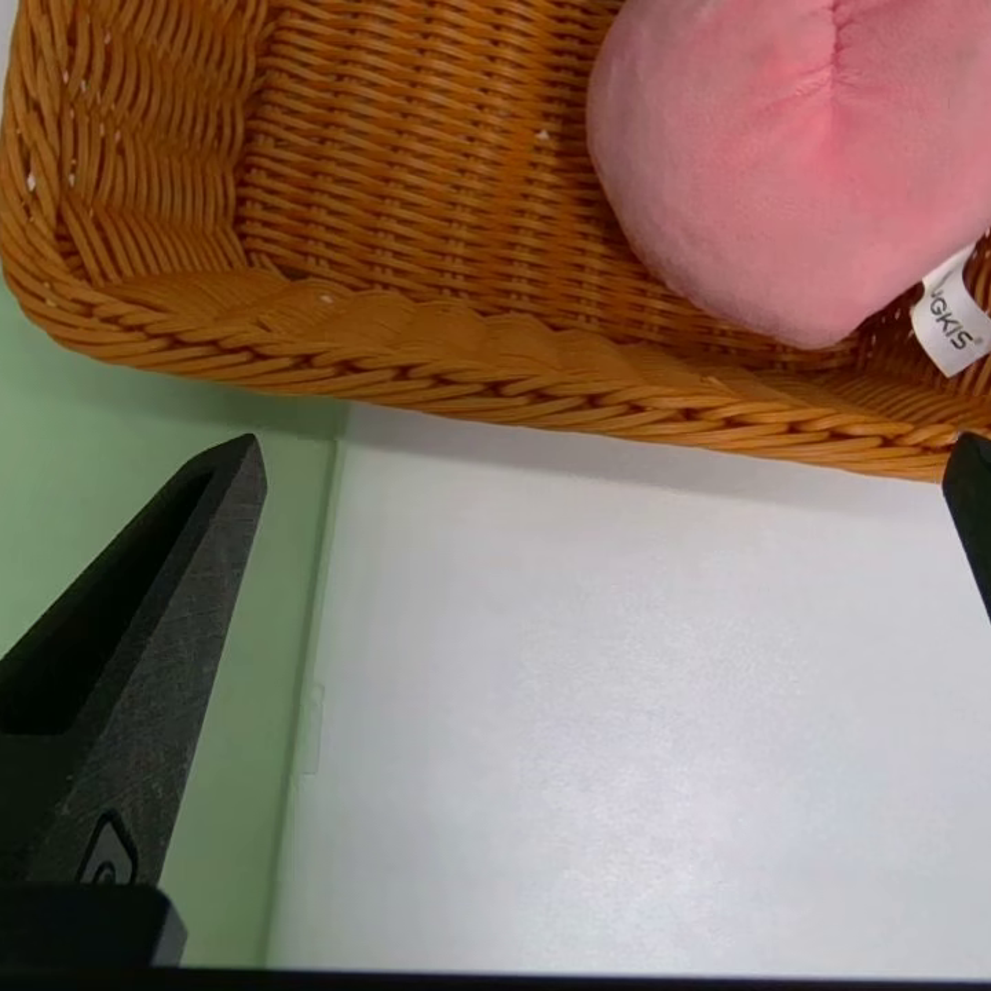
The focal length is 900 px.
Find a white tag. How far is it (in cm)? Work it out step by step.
Location: (954, 317)
Edges: (913, 328), (978, 305)
Apparent span = √((978 - 913)² + (328 - 305)²) = 69 px
Actual span ≈ 1.9 cm
Depth = focal length · actual span / apparent span = 900 · 1.9 / 69 = 24.8 cm
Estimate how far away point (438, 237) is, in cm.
30.3
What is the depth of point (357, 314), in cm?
26.9
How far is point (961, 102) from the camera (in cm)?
22.3
